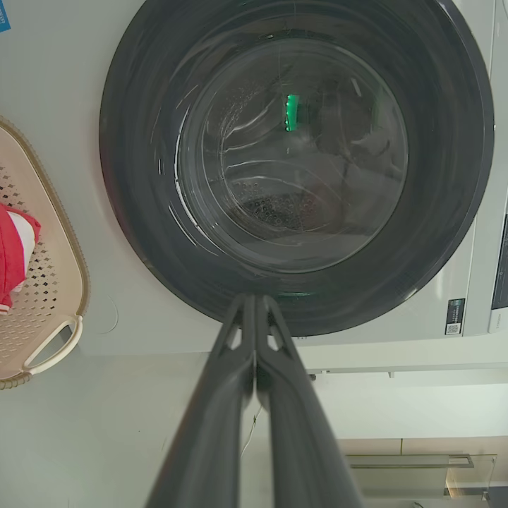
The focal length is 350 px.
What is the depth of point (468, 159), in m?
0.379
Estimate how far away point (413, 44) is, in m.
0.353
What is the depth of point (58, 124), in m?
0.436
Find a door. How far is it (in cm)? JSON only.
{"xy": [295, 163], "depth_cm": 48.6}
